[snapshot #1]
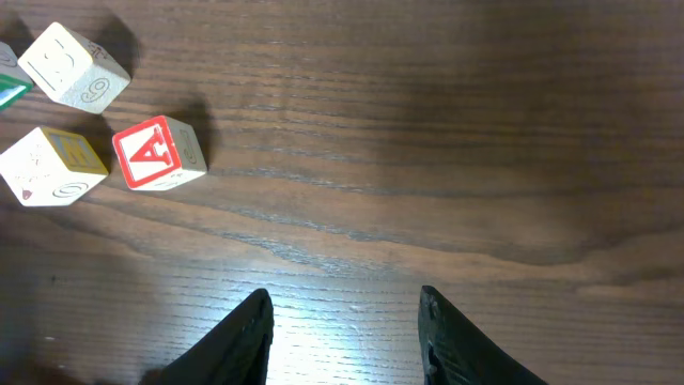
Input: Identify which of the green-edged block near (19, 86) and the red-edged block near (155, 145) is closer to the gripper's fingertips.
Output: the red-edged block
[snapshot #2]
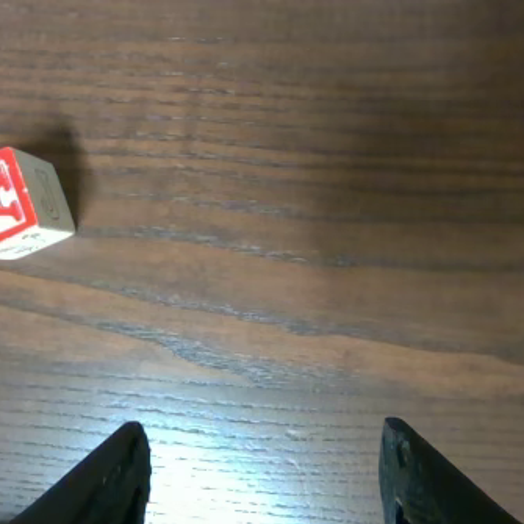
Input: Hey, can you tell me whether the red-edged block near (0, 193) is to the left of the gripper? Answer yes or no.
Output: yes
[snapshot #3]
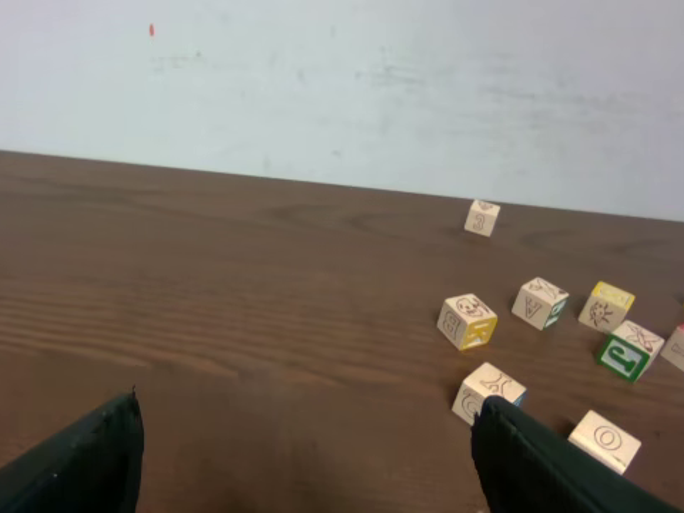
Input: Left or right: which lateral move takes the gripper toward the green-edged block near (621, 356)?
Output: right
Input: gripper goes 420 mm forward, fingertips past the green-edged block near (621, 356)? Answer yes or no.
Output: yes
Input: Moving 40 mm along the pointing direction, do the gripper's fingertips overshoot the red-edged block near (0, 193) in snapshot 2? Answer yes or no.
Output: no
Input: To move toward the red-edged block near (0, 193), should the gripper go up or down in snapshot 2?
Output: up
